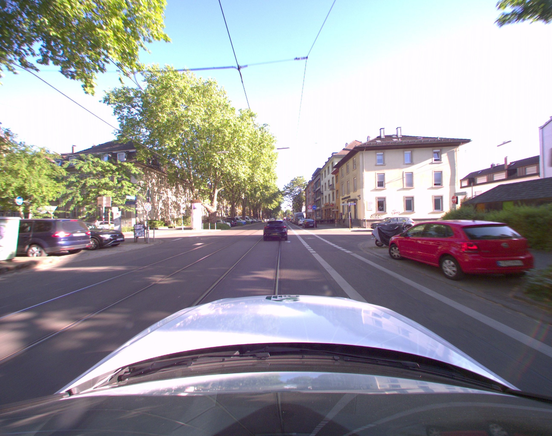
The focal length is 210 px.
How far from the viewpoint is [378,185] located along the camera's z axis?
25.7m

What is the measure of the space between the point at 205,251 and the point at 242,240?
4692 millimetres

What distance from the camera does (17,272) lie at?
6.88 metres

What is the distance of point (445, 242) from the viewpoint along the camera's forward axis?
17.4 ft

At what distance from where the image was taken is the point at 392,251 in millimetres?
7673

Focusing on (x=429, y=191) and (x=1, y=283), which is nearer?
(x=1, y=283)

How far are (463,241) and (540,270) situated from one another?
3.99 ft

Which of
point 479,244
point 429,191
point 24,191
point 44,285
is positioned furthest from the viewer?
point 429,191

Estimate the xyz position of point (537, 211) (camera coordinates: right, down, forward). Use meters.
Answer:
(9.24, -0.18, 7.40)

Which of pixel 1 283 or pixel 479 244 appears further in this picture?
pixel 1 283

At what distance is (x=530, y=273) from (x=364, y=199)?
2208 centimetres

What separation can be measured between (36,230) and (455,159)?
117 ft

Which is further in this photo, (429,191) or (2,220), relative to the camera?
(429,191)

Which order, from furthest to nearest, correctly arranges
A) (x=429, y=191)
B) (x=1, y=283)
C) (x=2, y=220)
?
(x=429, y=191), (x=2, y=220), (x=1, y=283)

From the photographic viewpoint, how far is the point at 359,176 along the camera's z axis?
86.1 ft

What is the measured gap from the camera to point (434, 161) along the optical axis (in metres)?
24.9

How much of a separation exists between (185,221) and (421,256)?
1771 inches

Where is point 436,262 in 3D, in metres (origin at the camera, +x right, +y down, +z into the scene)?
(4.24, 1.21, 5.57)

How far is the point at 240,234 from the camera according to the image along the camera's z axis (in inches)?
782

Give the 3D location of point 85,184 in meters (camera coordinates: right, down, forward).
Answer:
(-23.56, -3.91, 25.05)

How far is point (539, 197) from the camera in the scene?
337 inches

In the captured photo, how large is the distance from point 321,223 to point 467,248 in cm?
3663

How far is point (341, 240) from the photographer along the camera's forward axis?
14.1m
